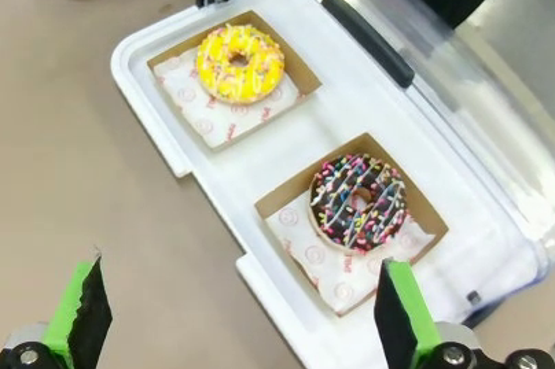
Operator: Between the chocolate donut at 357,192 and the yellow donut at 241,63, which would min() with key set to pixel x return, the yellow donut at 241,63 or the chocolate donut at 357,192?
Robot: The yellow donut
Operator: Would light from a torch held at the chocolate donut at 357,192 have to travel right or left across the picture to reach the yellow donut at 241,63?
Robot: Left
